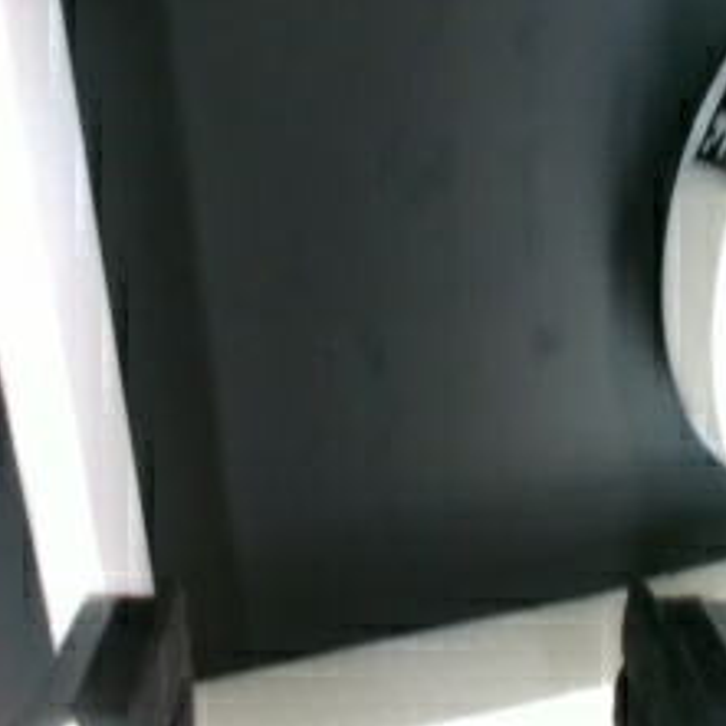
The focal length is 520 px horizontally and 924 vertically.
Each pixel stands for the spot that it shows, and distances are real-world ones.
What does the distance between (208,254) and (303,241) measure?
1.33 inches

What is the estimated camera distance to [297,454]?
0.659ft

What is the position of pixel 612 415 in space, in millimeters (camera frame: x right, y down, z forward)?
(95, 11, 197)

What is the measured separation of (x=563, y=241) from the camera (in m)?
0.183

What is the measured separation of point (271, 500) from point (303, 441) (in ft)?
0.065

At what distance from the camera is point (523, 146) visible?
0.576ft

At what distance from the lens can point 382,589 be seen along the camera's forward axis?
0.700 ft

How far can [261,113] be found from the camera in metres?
0.173

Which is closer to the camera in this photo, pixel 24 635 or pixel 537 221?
pixel 537 221

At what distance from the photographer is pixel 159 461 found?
201 millimetres

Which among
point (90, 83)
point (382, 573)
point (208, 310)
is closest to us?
point (90, 83)

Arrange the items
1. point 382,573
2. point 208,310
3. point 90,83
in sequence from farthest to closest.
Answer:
1. point 382,573
2. point 208,310
3. point 90,83

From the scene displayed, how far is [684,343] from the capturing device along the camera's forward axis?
18.7 centimetres

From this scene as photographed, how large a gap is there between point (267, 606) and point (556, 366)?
127 millimetres

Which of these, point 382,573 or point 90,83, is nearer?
point 90,83

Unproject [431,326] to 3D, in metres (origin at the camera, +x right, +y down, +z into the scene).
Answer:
(0.025, -0.007, 0.190)

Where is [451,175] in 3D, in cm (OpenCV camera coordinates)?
(3.1, -3.6, 17.8)

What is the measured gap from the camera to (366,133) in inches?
6.87

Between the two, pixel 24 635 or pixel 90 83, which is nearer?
pixel 90 83

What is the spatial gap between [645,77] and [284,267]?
127 mm

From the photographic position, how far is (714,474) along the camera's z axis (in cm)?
20.2

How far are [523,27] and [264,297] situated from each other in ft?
0.334

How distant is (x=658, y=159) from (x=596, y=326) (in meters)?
0.038
